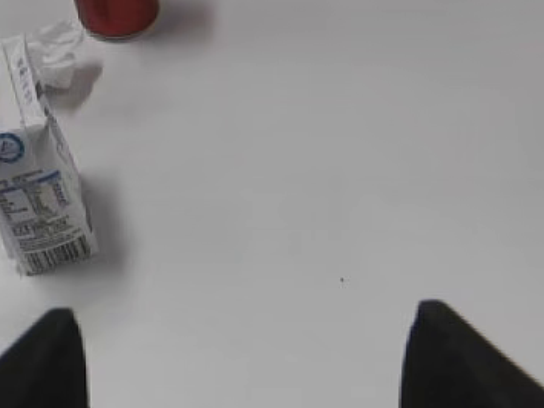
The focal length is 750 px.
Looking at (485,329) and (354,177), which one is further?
(354,177)

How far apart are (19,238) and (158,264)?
0.069m

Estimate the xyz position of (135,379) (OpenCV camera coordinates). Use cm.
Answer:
(-6.2, 8.0, 34.2)

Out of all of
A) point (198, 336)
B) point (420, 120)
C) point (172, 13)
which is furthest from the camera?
point (172, 13)

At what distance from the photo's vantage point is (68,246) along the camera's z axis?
0.369m

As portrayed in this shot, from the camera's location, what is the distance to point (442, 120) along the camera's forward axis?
1.437ft

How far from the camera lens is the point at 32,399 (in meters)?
0.093

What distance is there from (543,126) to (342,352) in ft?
0.612

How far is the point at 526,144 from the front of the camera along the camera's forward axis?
0.426m

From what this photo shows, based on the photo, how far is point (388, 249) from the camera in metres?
0.385

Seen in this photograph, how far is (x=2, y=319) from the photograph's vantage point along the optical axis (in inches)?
14.23

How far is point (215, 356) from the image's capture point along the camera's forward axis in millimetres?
349

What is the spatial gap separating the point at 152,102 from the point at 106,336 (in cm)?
15.6

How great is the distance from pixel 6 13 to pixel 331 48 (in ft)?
0.711

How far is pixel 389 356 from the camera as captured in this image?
0.349m

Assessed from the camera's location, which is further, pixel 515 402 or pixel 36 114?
pixel 36 114

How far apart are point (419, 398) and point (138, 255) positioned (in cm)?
28.5

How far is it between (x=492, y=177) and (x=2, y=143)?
0.254 metres

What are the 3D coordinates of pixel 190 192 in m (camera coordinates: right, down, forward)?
(-0.044, -0.006, 0.407)

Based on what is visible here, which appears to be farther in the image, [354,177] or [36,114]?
[354,177]

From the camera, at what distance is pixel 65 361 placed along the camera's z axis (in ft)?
0.346

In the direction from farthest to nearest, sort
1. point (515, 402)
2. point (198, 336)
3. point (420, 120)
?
point (420, 120)
point (198, 336)
point (515, 402)

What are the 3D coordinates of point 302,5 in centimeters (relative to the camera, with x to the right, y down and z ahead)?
(2.0, -13.2, 50.2)
